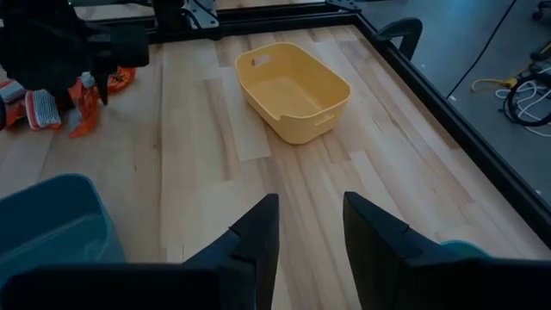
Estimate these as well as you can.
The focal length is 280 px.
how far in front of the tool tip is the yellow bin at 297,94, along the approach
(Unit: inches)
about 13.5 inches
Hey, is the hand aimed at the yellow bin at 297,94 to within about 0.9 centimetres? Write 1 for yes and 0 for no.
0
